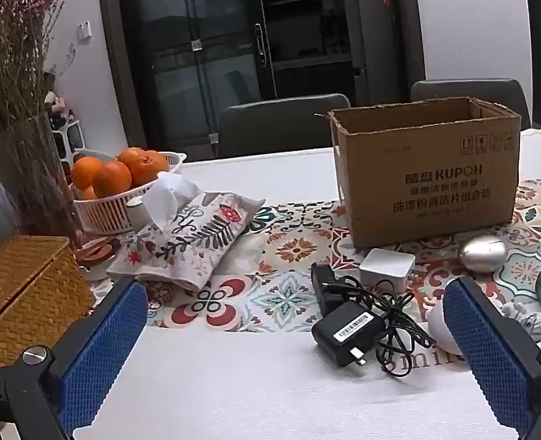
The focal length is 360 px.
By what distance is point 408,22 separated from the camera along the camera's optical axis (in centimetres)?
131.6

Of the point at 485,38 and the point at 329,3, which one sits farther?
the point at 329,3

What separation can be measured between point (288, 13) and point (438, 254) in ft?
9.422

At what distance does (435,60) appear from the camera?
1370 mm

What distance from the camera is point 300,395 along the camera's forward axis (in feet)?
0.896

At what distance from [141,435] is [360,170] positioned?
34.4cm

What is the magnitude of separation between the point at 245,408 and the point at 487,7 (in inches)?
68.90

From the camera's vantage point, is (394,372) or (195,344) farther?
(195,344)

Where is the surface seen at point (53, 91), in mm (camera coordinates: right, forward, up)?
(-1298, 1734, 705)

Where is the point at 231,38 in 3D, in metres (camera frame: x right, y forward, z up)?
(-0.201, 1.580, 0.873)

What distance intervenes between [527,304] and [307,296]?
0.773 feet

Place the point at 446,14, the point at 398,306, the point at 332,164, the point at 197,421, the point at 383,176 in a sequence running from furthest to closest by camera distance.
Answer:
the point at 446,14
the point at 332,164
the point at 383,176
the point at 398,306
the point at 197,421

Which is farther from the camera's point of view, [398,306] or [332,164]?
[332,164]

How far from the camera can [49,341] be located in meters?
0.336

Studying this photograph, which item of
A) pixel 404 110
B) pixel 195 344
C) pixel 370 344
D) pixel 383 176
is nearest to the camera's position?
pixel 370 344

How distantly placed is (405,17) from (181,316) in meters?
1.546

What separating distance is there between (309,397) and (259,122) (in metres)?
0.768

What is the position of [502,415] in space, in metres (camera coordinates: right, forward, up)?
(0.054, 0.064, -0.049)

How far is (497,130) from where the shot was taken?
34.8 centimetres

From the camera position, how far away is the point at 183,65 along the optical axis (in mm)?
1686

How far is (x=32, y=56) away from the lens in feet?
1.301

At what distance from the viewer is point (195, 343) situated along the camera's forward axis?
1.138 ft

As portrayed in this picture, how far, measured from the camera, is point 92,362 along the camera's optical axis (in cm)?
7.8
